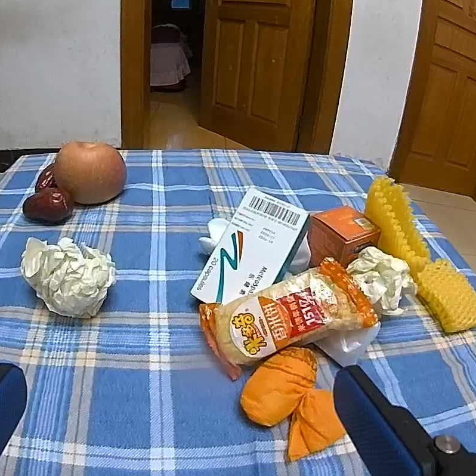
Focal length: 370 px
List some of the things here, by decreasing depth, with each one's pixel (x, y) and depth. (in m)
- apple: [92, 173]; 0.345 m
- red date: [52, 205]; 0.334 m
- crumpled white paper: [216, 226]; 0.305 m
- small orange box: [340, 234]; 0.258 m
- yellow foam net: [388, 206]; 0.241 m
- crumpled white paper: [72, 280]; 0.222 m
- crumpled white paper: [384, 278]; 0.213 m
- rice cracker packet: [305, 307]; 0.208 m
- orange cloth: [283, 386]; 0.186 m

